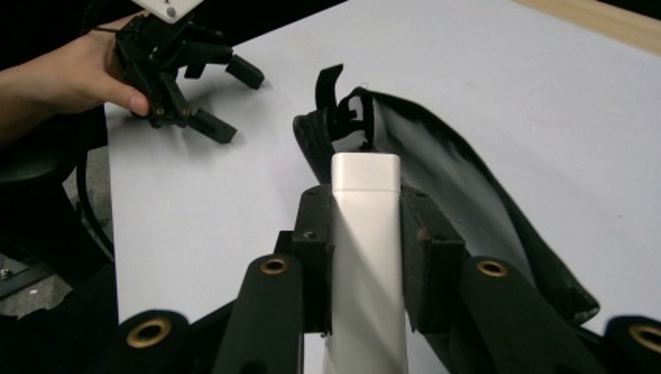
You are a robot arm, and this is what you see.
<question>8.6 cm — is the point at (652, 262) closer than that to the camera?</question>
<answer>no</answer>
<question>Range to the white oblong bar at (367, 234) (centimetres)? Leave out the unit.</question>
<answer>9.5</answer>
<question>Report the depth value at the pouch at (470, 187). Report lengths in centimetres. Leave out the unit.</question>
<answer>18.8</answer>
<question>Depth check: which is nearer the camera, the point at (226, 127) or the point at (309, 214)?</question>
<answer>point at (309, 214)</answer>
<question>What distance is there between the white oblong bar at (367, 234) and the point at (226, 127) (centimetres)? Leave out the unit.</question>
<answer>26.0</answer>
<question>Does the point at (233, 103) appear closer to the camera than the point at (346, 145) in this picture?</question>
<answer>no</answer>
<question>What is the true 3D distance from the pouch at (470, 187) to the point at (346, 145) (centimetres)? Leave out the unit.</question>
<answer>12.5</answer>
